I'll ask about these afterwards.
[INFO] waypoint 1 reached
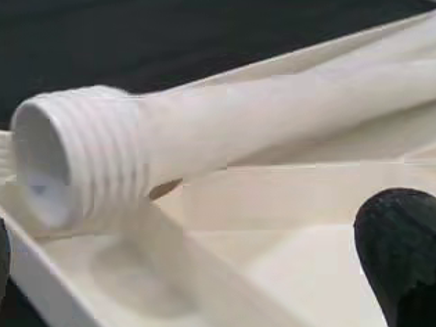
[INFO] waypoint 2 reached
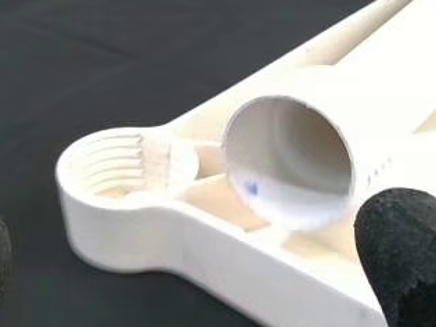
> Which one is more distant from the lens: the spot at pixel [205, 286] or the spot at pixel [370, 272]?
spot at pixel [205, 286]
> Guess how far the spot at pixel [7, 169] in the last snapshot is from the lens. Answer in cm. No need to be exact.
27
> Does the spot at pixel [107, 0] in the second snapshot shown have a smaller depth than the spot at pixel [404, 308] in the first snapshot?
No.
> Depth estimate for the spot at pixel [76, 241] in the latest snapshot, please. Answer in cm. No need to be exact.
21
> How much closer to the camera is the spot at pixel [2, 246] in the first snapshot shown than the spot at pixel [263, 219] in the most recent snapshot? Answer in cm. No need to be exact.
11
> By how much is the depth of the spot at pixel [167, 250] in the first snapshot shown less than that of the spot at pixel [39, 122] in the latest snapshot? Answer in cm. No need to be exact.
10
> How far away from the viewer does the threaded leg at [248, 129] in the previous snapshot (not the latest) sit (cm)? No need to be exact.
22
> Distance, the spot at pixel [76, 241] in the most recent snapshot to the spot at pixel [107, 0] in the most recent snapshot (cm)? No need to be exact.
32
